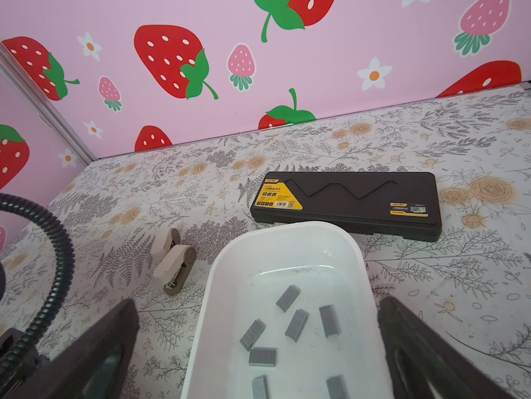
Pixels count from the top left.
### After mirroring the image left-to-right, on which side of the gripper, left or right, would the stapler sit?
Right.

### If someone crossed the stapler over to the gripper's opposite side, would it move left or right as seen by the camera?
Right.

